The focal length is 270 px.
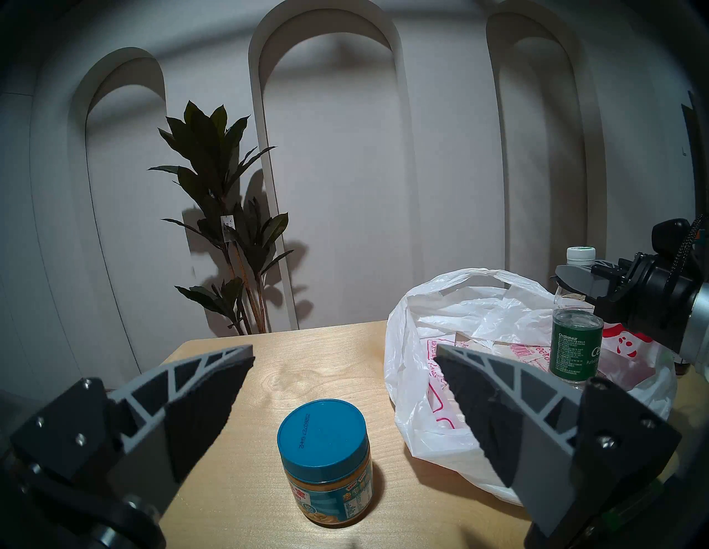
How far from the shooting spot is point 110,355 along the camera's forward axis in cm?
176.8

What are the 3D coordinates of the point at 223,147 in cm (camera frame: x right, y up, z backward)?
(-55.4, 55.5, -112.5)

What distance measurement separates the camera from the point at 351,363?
0.451 metres

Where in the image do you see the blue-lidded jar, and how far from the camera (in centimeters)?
[324,456], 18.6 centimeters

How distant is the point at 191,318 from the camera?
1.732 m

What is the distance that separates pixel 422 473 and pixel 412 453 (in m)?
0.046

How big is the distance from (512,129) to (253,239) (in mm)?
1692

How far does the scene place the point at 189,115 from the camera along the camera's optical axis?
0.968 m

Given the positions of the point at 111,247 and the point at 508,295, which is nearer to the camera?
the point at 508,295

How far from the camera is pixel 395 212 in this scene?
162.2 cm

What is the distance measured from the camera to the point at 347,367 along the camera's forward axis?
441 mm

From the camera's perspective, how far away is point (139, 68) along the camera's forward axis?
134.4 centimetres

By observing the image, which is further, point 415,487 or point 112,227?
point 112,227

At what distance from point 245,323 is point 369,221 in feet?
3.058

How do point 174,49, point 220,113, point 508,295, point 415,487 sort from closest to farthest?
point 415,487, point 508,295, point 220,113, point 174,49

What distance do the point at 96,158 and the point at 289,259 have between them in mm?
1502

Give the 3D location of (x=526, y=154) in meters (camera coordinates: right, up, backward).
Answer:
(1.132, 0.758, -1.565)

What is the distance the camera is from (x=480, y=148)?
1.373 metres
